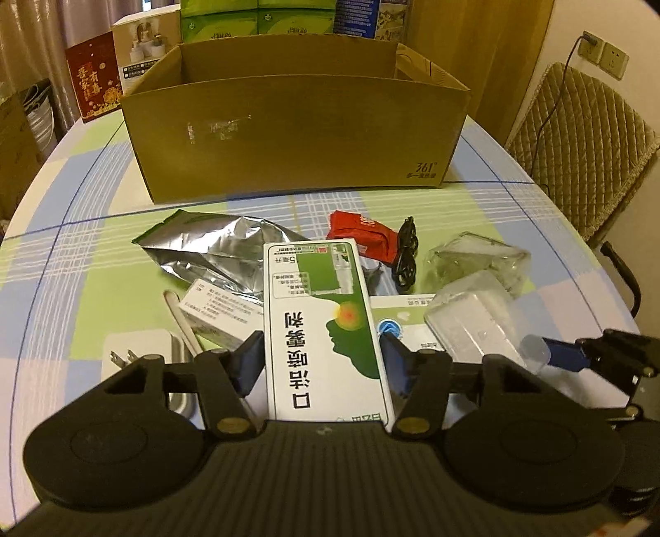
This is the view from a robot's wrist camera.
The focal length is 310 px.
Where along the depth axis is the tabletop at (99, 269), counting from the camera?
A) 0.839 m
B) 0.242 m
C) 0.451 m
B) 0.242 m

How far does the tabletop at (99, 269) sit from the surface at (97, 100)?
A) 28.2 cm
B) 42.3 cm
B) 42.3 cm

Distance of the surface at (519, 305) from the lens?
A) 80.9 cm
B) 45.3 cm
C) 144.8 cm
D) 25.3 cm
D) 25.3 cm

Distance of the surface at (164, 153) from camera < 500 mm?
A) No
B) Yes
B) Yes

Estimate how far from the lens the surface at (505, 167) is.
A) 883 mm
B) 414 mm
B) 414 mm

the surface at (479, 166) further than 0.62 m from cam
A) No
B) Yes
A) No

